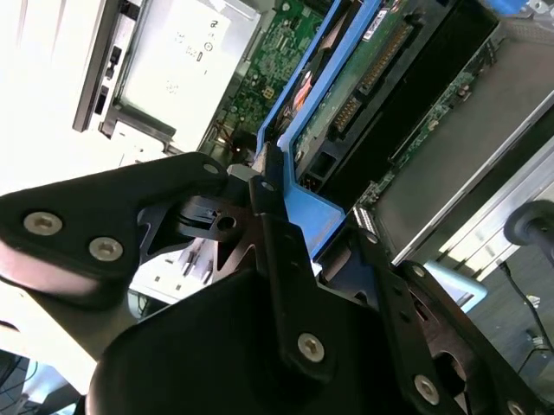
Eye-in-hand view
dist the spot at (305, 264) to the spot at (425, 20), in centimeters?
9.0

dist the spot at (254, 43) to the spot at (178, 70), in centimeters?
15.4

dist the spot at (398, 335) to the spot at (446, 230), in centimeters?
29.2

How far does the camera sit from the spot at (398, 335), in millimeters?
81

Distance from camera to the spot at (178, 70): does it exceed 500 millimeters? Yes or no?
No.

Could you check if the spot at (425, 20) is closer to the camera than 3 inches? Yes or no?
No.

